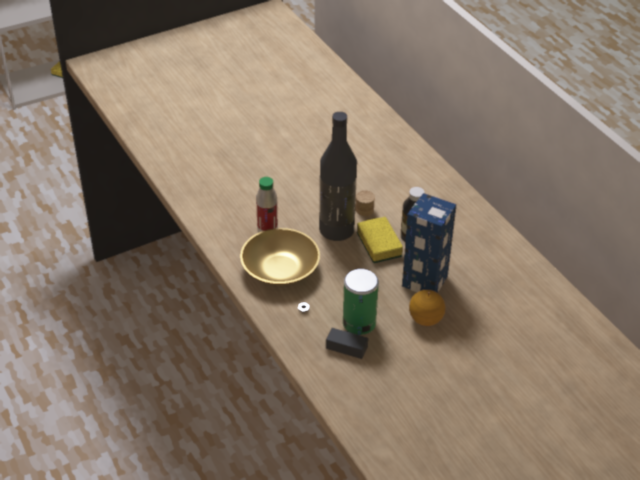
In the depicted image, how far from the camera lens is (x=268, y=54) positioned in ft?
9.621

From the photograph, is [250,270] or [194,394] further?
[194,394]

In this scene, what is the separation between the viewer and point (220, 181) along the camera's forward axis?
2.565m

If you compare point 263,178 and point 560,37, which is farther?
point 560,37

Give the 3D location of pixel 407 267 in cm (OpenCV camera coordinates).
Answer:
(17.4, 5.5, 228.6)

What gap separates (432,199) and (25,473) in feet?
4.280

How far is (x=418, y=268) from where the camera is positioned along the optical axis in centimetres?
227.2

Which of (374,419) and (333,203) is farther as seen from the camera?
(333,203)

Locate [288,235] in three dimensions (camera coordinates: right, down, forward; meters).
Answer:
(-0.066, -0.009, 2.397)

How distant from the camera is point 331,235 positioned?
95.20 inches

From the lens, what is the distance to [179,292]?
10.821ft

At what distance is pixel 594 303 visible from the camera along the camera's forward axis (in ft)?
8.245

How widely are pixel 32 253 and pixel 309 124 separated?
112.3 cm

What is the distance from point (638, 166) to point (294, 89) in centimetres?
93.5

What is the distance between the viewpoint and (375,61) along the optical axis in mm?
3028

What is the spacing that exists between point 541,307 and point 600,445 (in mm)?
343

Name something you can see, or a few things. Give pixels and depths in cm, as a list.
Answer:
- bowl [280, 256]: 238.5 cm

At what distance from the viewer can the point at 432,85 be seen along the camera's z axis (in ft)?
9.217
